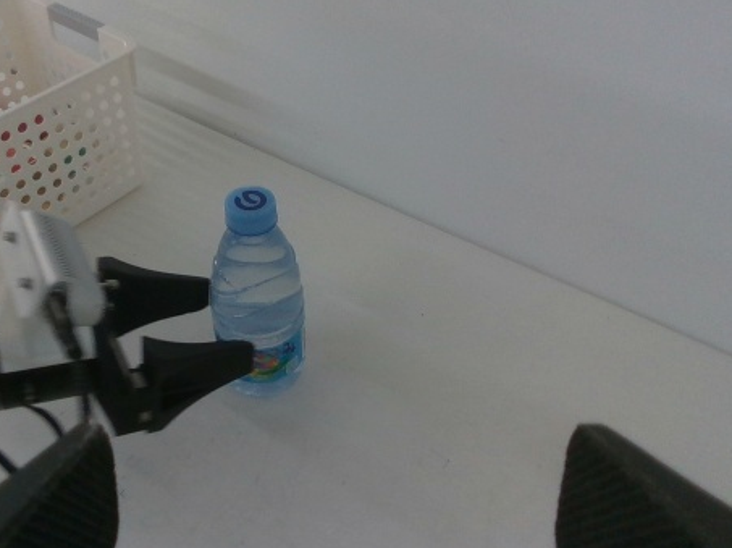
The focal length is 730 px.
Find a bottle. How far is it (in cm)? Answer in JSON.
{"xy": [257, 285], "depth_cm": 46.6}
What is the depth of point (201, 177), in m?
0.745
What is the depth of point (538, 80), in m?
0.537
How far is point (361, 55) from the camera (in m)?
0.621
